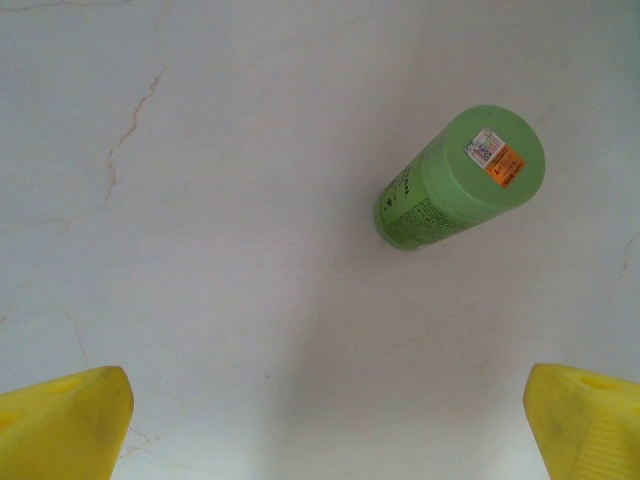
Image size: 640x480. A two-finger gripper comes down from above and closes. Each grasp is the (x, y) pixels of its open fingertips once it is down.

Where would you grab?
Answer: [[420, 123], [504, 236]]

